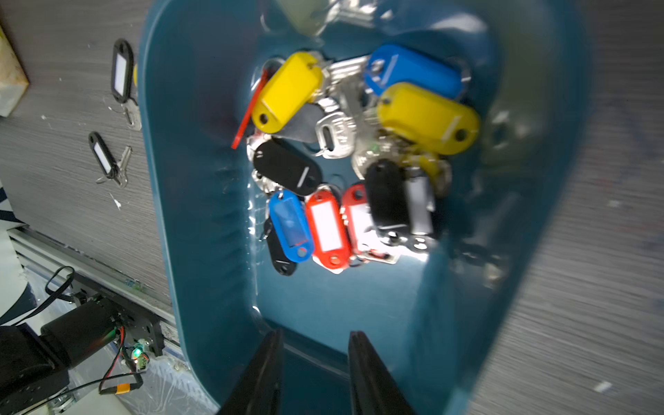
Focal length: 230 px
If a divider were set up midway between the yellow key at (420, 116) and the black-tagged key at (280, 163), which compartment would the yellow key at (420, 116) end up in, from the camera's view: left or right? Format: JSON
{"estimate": "right"}
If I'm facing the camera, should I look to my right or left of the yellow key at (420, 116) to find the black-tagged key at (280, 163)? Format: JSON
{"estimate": "right"}
